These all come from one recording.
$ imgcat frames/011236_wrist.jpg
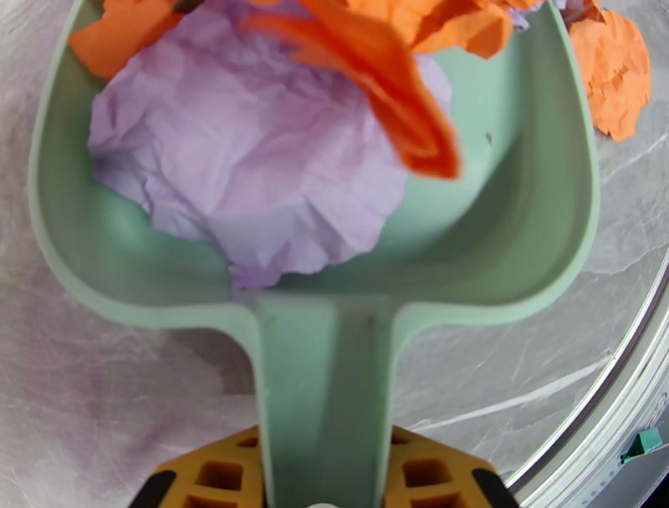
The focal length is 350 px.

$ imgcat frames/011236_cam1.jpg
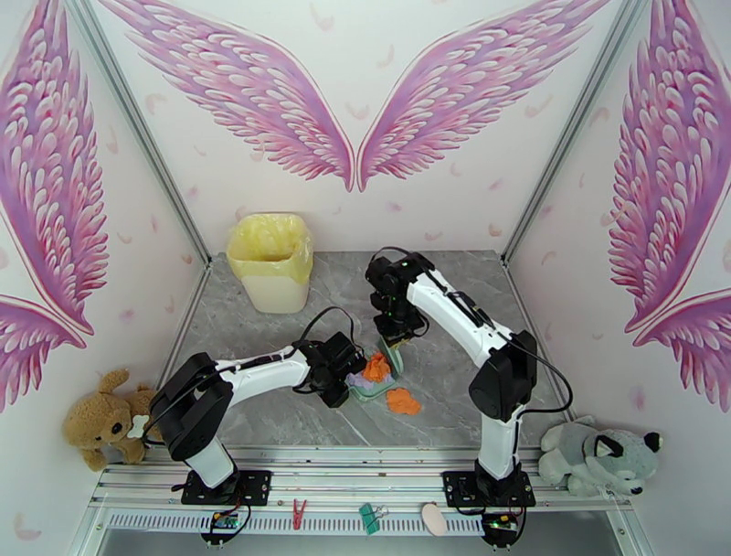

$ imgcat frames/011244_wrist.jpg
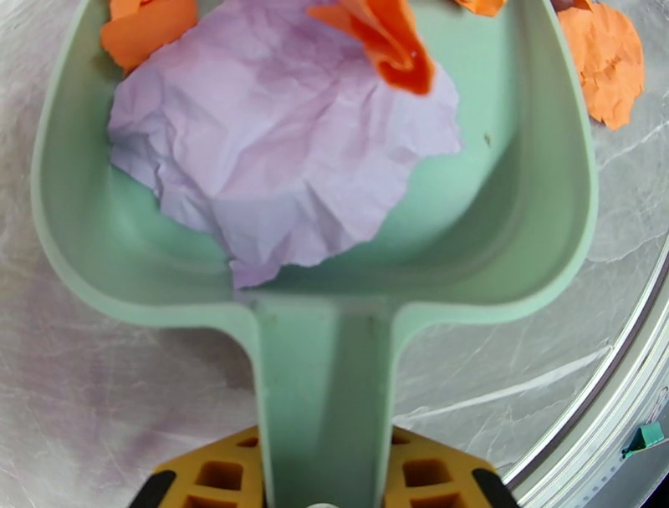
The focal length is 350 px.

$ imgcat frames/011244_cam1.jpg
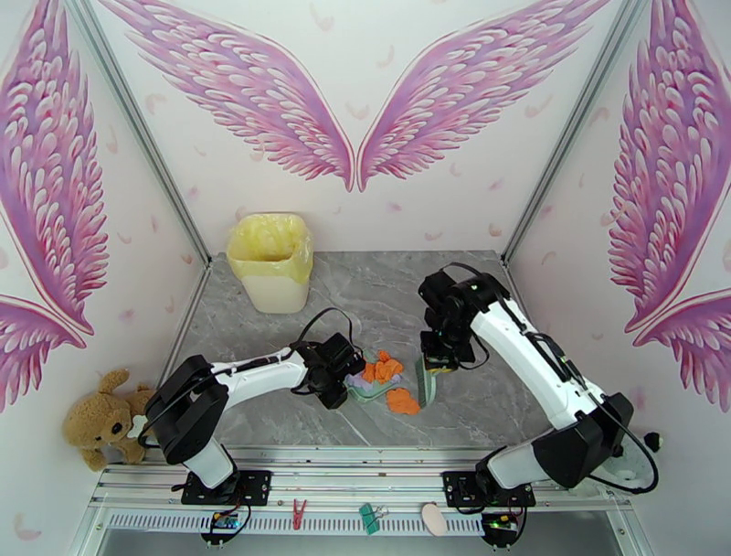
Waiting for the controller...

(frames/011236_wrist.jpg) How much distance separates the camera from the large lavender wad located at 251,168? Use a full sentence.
The distance between the lens and the large lavender wad located at 251,168 is 7.2 cm.
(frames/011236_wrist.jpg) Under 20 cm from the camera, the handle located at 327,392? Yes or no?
Yes.
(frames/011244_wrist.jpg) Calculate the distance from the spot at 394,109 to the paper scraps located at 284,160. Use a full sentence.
Taking depth into account, the spot at 394,109 and the paper scraps located at 284,160 are 3.0 cm apart.
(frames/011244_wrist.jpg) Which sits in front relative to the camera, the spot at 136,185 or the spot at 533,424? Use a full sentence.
When the spot at 136,185 and the spot at 533,424 are compared by distance to the camera, the closer is the spot at 136,185.
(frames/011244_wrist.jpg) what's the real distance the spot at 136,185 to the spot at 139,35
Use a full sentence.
A string stretched from the spot at 136,185 to the spot at 139,35 would measure 4.2 cm.
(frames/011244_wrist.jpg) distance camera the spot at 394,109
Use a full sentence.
The z-distance from the camera to the spot at 394,109 is 7.8 cm.
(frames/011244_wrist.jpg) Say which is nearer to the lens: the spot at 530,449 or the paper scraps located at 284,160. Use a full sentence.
From the camera's viewpoint, the closer of the spot at 530,449 and the paper scraps located at 284,160 is the paper scraps located at 284,160.
